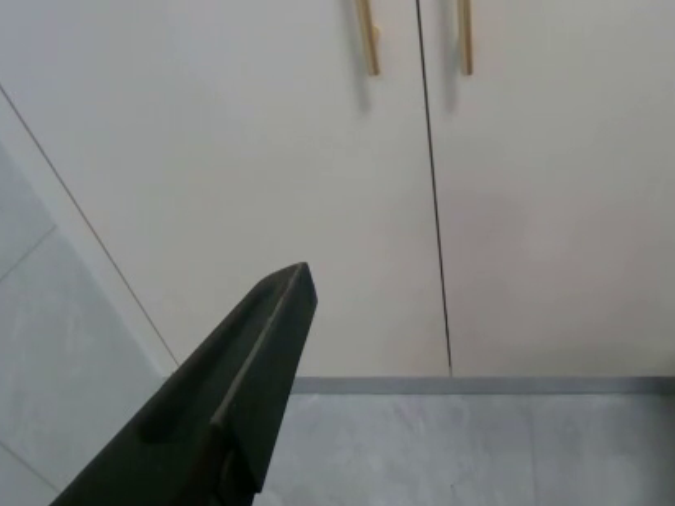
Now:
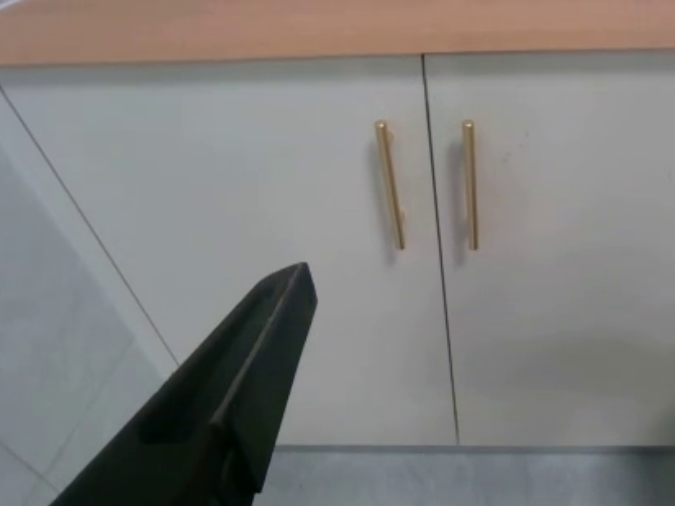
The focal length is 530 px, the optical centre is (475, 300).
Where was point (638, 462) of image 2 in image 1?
[657, 399]
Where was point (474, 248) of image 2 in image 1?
[468, 73]
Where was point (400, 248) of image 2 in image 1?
[374, 74]
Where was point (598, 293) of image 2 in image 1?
[621, 157]
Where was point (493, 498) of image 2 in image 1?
[493, 441]
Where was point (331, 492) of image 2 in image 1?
[305, 435]
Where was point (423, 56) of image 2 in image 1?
out of view
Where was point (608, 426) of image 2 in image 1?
[627, 352]
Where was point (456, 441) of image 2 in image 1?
[449, 372]
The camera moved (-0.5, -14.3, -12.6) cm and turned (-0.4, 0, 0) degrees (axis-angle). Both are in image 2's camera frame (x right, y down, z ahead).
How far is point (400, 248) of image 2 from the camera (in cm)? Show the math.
Same point in image 1: (374, 74)
Lens distortion: small
With the camera's turn undone = (374, 74) rotated by (0.4, 0, 0) degrees = (374, 70)
Parallax in y = 70 - 248 = -178 px
Pixels from centre = 70 - 300 = -230 px
Depth = (focal length * move down - pixels from centre * move ahead) / parallax = (530 * (-14.3) - (-230) * (-12.6)) / (-178) = (-7579 - 2898) / (-178) = -10477 / (-178) = 58.9 cm
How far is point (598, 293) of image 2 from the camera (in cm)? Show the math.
Same point in image 1: (621, 157)
Lens distortion: small
With the camera's turn undone = (621, 157) rotated by (0.4, 0, 0) degrees = (621, 153)
Parallax in y = 153 - 293 = -140 px
Pixels from centre = 153 - 300 = -147 px
Depth = (focal length * move down - pixels from centre * move ahead) / parallax = (530 * (-14.3) - (-147) * (-12.6)) / (-140) = (-7579 - 1852.2) / (-140) = -9431.2 / (-140) = 67.4 cm
